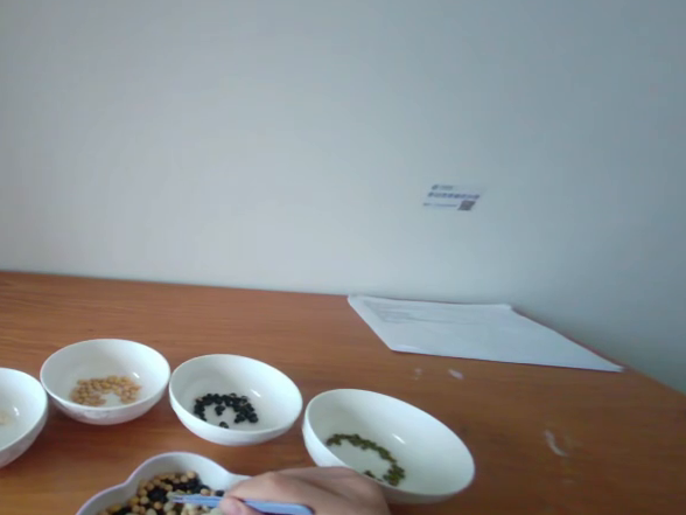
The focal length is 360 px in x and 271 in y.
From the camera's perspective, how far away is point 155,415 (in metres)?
0.301

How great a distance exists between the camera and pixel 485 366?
0.602 metres

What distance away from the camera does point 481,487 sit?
0.351 m

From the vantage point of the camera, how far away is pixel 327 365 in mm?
486

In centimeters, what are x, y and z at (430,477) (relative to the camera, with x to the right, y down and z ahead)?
(6.9, 22.8, 31.6)

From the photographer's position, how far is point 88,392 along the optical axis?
0.899 ft

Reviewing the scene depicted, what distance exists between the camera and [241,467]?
0.905 ft

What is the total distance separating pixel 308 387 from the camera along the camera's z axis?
0.420 m

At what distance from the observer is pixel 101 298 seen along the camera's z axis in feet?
1.595

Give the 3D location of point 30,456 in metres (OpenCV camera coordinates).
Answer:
(-0.233, 0.213, 0.197)

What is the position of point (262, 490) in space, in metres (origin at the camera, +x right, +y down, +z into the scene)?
(-0.033, 0.162, 0.175)

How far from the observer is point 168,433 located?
283 mm
